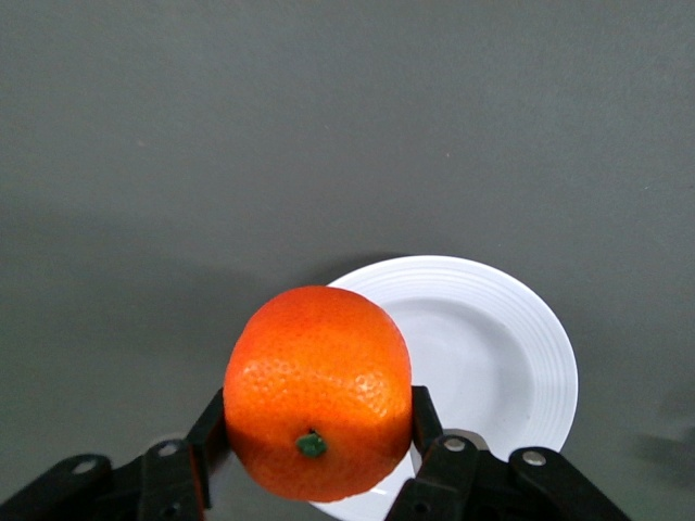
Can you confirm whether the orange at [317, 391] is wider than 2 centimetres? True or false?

True.

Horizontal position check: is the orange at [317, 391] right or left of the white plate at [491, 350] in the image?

Left.

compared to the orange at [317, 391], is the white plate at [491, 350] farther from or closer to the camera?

Farther.

